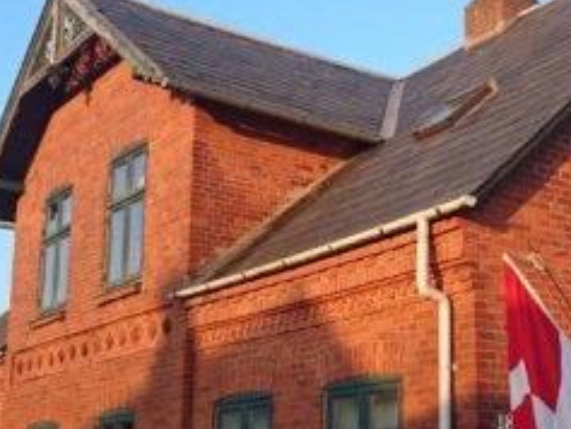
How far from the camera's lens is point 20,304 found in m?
16.4

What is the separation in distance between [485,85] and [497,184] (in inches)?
140

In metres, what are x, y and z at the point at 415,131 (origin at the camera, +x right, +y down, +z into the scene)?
(1.48, -0.94, 11.76)

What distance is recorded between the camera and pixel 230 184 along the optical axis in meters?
11.9

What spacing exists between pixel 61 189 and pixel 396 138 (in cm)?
560

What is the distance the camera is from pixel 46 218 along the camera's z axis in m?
16.0

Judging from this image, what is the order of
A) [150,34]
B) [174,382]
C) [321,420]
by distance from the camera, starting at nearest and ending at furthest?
[321,420] < [174,382] < [150,34]

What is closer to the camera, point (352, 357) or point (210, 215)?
point (352, 357)

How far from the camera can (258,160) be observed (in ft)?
40.2

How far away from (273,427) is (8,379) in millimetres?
7752

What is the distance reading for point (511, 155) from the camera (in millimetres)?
8040

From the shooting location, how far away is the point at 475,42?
15.0 metres

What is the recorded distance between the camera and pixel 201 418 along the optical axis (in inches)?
429

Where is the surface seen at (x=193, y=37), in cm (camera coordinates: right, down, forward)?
(-118, -233, 1425)

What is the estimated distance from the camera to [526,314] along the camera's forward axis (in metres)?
7.09

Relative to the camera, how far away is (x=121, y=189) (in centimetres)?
1370

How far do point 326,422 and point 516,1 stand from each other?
8444mm

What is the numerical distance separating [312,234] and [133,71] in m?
3.64

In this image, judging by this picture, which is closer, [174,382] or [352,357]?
[352,357]

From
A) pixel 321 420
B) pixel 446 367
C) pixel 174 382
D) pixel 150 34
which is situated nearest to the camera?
pixel 446 367

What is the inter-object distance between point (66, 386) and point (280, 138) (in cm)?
463

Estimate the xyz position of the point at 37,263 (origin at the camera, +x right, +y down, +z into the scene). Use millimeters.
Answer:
(-3668, 760, 16036)

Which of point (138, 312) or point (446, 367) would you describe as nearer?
point (446, 367)
